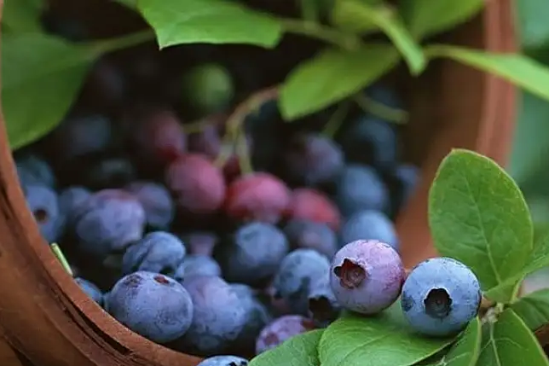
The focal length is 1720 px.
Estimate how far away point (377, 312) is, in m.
0.301
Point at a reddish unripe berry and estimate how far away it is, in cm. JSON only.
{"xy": [257, 199], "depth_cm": 36.6}
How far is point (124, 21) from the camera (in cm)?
39.1
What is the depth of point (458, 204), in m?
0.310
